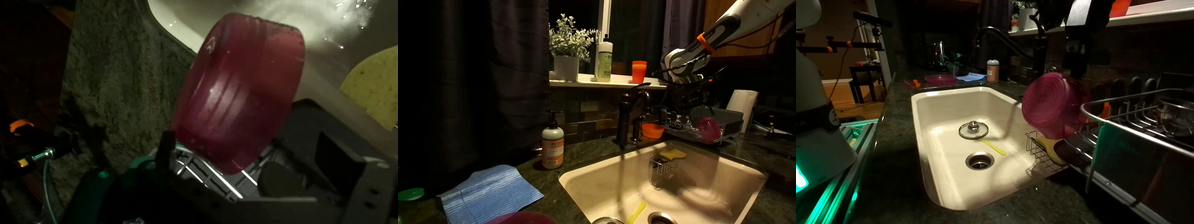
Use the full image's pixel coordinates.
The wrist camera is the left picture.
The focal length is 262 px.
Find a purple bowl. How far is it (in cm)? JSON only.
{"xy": [240, 91], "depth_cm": 14.1}
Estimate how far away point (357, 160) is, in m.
0.125
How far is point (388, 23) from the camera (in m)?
0.270
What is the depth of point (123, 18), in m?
0.366
